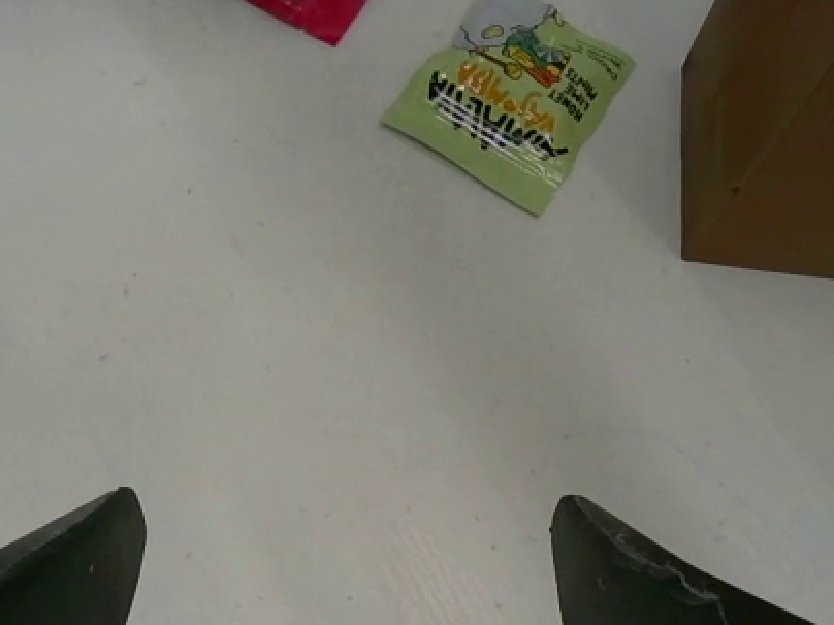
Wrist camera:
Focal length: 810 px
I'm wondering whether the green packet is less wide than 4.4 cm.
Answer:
No
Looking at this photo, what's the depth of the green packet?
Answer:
38.7 cm
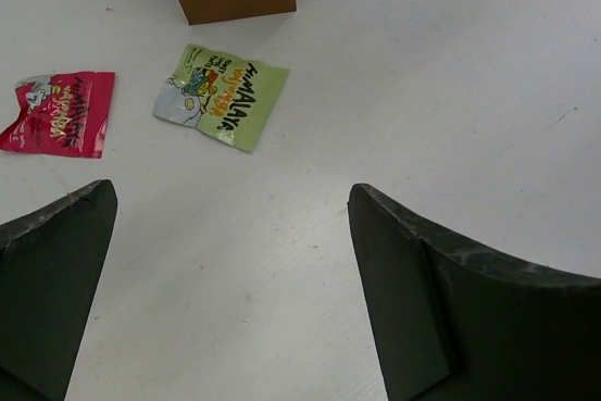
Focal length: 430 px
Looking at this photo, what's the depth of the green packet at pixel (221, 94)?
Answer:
39.4 cm
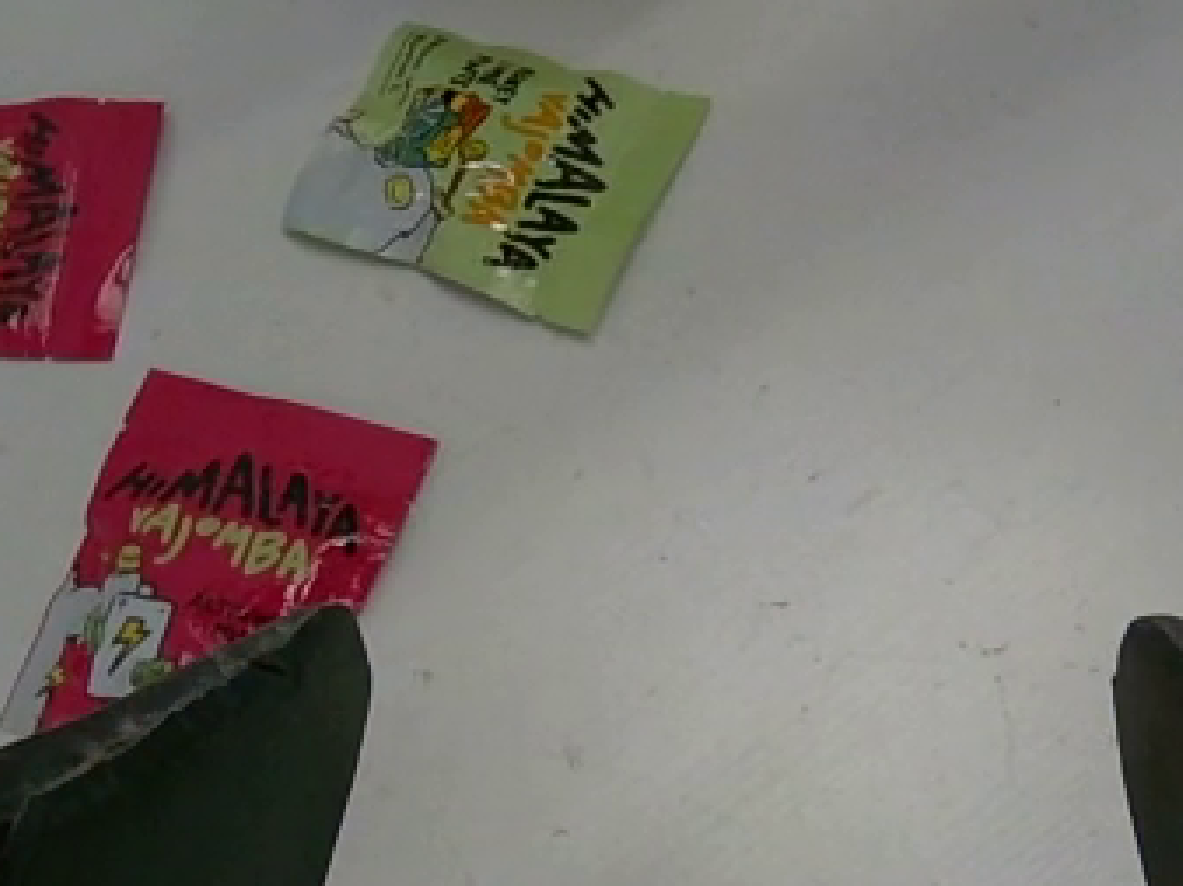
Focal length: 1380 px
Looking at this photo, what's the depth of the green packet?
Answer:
41.0 cm
